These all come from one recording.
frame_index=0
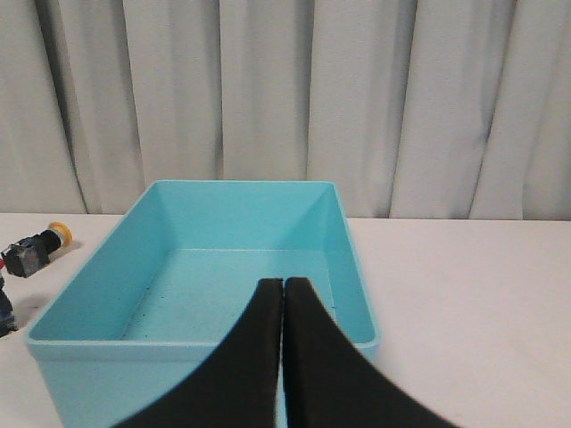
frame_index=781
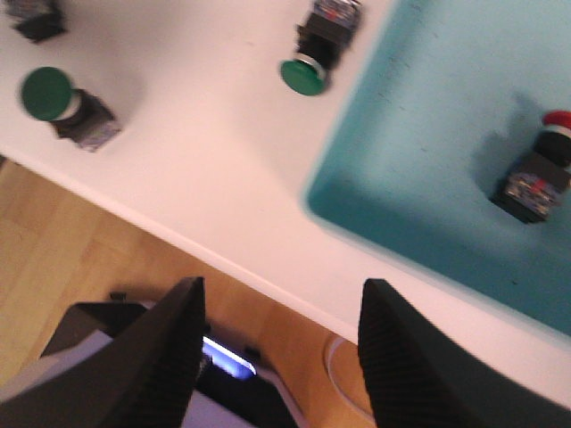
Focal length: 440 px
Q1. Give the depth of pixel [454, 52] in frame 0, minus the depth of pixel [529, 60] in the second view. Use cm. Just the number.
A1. 22.7

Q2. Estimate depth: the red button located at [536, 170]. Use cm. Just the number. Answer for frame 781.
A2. 30.5

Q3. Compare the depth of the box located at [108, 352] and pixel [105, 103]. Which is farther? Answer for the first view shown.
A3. pixel [105, 103]

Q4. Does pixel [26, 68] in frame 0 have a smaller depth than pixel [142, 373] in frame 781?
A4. No.

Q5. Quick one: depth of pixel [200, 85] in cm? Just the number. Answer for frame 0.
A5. 61.0

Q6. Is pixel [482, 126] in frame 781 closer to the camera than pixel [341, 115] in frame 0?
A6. Yes.

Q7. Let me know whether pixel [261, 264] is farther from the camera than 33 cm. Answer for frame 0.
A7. Yes.

